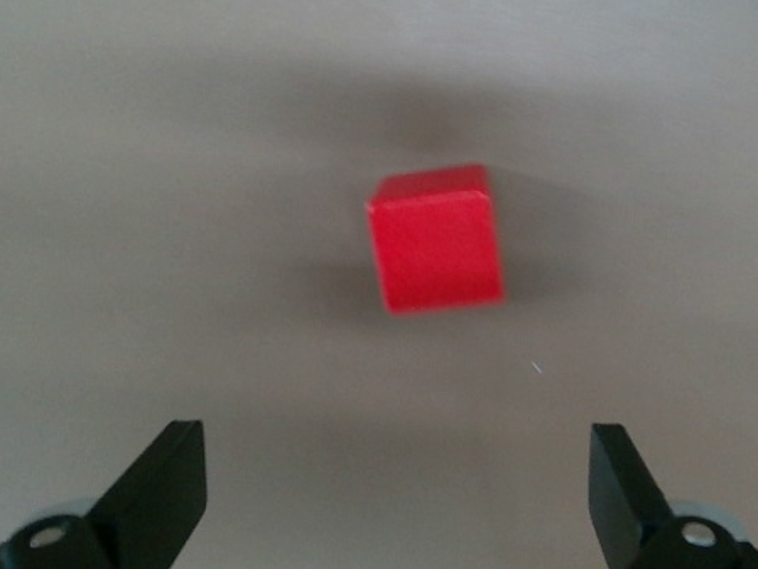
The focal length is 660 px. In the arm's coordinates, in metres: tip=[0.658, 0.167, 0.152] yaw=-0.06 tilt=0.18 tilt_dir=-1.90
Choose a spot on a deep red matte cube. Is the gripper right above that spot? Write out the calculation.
Deep red matte cube: at (433, 216)
Going straight down, the gripper lands at: (427, 282)
Offset right in the image ≈ 0.002 m
Offset up in the image ≈ 0.028 m
Image right, in the arm's axes = (cos(yaw), sin(yaw)) = (cos(-0.06), sin(-0.06)) = (0.998, -0.060)
Image up, in the arm's axes = (-sin(yaw), cos(yaw)) = (0.060, 0.998)
Move = offset right · image right + offset up · image up = 0.002 · (0.998, -0.060) + 0.028 · (0.060, 0.998) = (0.004, 0.028) m
New position = tip + move = (0.658, 0.167) + (0.004, 0.028) = (0.662, 0.195) m
Distance to move = √(0.004² + 0.028²) = 0.028 m
Lined up (within 0.02 m)? 0.028 ≥ 0.02, so no
